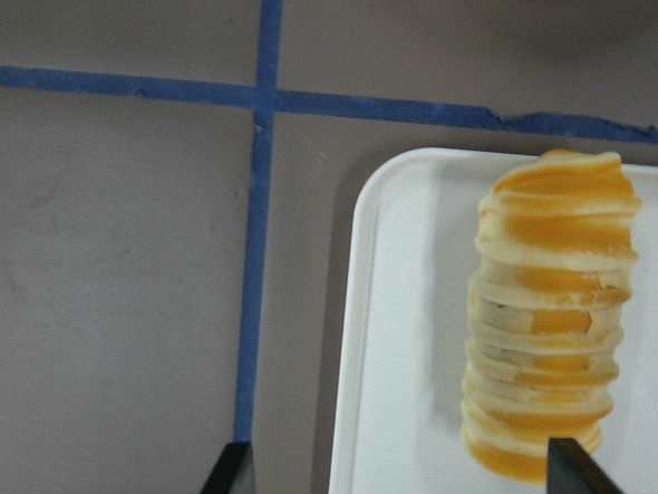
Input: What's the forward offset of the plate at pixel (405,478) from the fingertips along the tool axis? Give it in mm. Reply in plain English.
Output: The forward distance from the fingertips along the tool axis to the plate at pixel (405,478) is 104 mm.
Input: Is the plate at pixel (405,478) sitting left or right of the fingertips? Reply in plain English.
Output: With the gripper as reference, the plate at pixel (405,478) sits to the right.
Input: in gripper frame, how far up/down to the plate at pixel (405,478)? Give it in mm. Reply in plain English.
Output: In the gripper's own frame, the vertical correction needed to align with the plate at pixel (405,478) is 61 mm down.
